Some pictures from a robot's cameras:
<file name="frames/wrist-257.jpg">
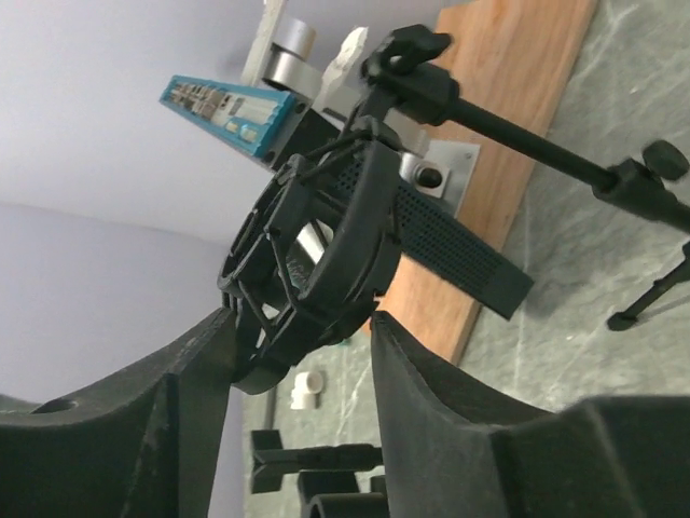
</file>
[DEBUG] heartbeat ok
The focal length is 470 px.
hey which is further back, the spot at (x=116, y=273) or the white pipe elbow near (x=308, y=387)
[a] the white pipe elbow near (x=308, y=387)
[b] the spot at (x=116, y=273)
[b] the spot at (x=116, y=273)
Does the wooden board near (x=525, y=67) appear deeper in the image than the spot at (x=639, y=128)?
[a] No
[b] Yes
[b] Yes
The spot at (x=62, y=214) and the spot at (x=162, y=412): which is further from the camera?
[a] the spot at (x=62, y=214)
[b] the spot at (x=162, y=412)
[a] the spot at (x=62, y=214)
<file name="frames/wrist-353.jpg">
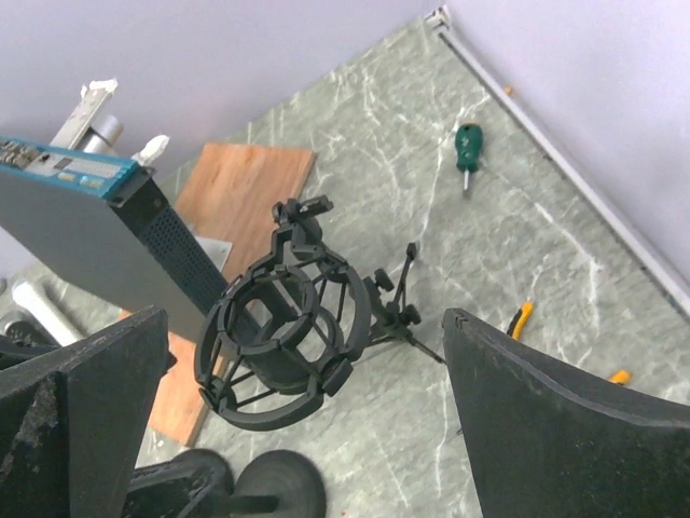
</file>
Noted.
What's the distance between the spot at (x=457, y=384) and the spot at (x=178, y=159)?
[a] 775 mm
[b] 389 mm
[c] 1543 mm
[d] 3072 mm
[a] 775 mm
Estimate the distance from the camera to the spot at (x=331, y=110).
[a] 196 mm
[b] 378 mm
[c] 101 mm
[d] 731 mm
[d] 731 mm
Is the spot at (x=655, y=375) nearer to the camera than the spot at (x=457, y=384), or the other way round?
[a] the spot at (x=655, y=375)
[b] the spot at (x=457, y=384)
[b] the spot at (x=457, y=384)
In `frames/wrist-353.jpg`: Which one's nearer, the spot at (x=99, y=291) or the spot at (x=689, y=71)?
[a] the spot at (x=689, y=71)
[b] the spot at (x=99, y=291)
[a] the spot at (x=689, y=71)
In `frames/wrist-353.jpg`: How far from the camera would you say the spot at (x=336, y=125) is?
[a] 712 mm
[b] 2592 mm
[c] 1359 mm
[a] 712 mm
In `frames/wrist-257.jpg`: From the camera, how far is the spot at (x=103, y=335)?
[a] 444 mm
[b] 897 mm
[b] 897 mm
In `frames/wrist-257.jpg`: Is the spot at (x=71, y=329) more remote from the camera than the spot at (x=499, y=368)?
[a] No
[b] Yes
[b] Yes
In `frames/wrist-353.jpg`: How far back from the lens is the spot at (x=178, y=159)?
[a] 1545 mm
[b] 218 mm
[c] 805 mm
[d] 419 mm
[c] 805 mm
